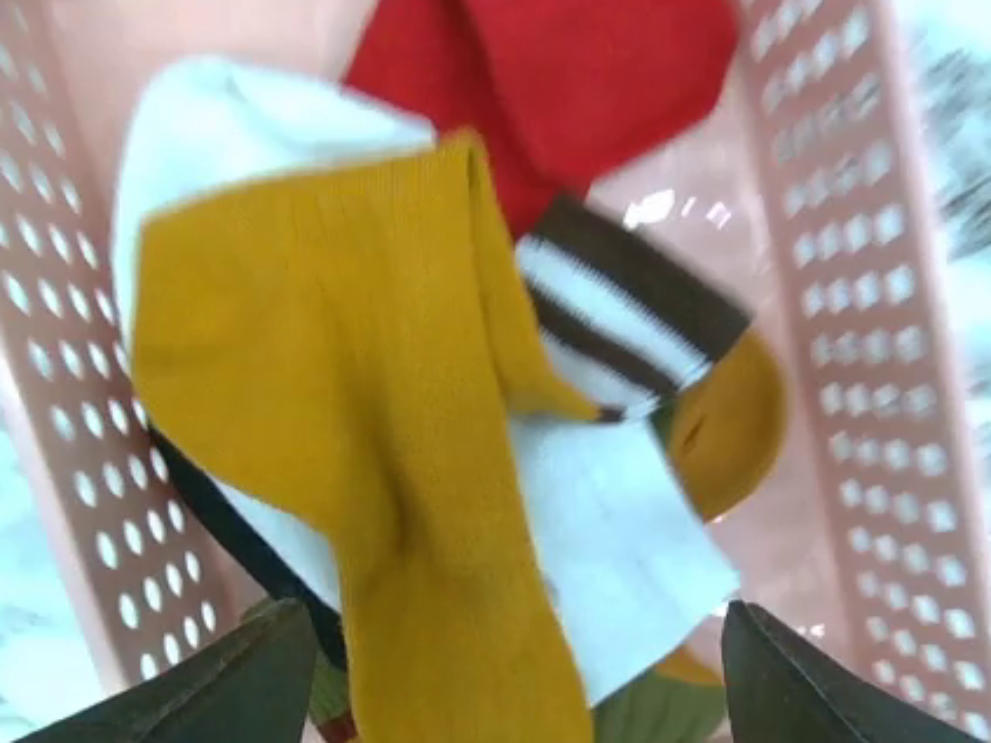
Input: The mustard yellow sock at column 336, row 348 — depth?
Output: 0.200 m
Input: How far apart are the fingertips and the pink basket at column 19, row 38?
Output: 0.206 m
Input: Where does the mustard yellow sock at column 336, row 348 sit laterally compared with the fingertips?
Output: 0.042 m to the left
